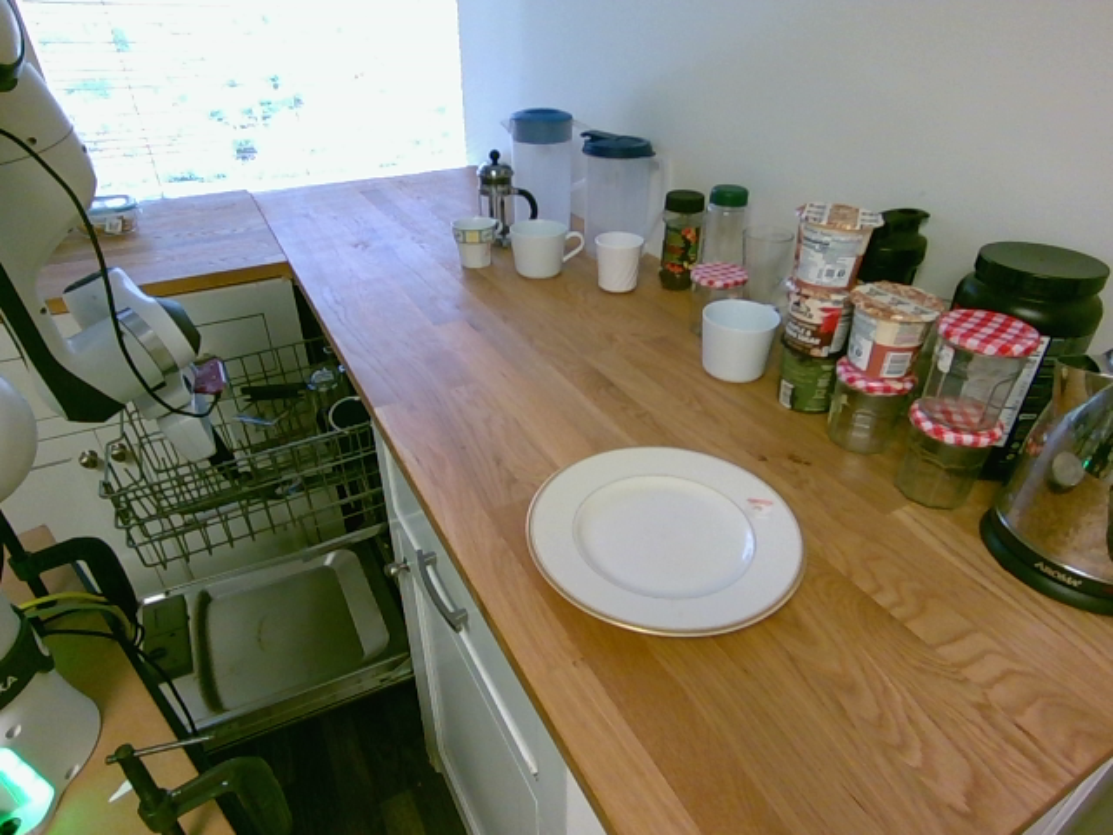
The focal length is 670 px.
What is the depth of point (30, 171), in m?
0.62
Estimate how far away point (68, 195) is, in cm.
63.7
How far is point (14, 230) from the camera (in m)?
0.65
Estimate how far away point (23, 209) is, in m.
0.65
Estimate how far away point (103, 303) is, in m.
0.83
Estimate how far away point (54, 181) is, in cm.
62.7
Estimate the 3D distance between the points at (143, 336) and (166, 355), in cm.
3.2
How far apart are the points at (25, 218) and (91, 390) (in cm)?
19.5
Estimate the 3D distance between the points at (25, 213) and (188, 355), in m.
0.23
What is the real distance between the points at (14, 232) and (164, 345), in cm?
19.0
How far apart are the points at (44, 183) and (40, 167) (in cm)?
1.5
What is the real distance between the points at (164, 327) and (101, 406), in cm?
11.4
